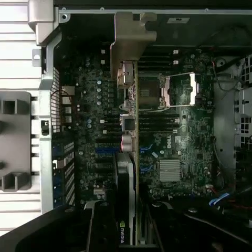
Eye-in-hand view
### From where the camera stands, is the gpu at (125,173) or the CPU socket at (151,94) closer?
The closer one is the gpu.

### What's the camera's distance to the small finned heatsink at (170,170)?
It's 42.3 cm away.

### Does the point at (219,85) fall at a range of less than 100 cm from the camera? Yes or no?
Yes.

